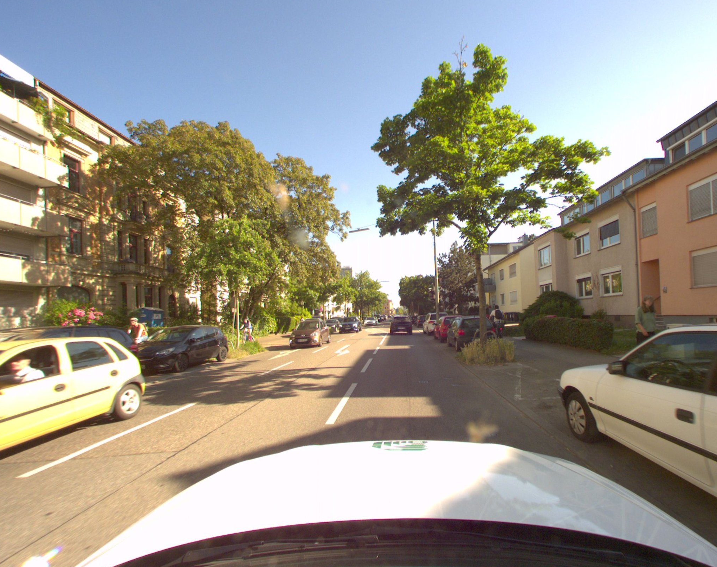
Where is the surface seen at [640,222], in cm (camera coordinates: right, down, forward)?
(1571, -335, 1758)

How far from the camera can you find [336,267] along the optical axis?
28.7 meters

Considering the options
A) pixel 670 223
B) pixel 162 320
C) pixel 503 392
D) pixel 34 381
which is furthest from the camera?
pixel 162 320

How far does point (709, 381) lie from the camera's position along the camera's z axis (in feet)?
6.83

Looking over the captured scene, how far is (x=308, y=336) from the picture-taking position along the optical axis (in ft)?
60.8

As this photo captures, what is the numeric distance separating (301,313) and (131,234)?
21.5 meters

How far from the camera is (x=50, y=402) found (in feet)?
15.3

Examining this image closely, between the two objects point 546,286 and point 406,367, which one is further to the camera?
point 546,286

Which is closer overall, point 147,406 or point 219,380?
point 147,406

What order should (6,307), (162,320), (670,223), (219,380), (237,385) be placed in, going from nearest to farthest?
(237,385) → (219,380) → (670,223) → (6,307) → (162,320)

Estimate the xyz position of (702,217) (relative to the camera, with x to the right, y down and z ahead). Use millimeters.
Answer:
(15313, -2914, 13811)

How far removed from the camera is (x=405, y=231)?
35.2 feet

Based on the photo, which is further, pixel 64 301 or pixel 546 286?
pixel 546 286

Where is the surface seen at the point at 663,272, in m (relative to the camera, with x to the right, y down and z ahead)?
(15.51, -0.59, 15.74)

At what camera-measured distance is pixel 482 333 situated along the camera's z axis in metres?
10.5

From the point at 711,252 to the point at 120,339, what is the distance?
20.7m

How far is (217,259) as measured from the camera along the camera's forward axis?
53.3 ft

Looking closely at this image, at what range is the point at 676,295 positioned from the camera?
14.9m

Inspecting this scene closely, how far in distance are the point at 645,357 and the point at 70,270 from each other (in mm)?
25517

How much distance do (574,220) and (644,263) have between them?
44.7ft

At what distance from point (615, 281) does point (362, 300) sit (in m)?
55.2

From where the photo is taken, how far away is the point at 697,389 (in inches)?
84.7

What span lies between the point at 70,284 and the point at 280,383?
18709mm
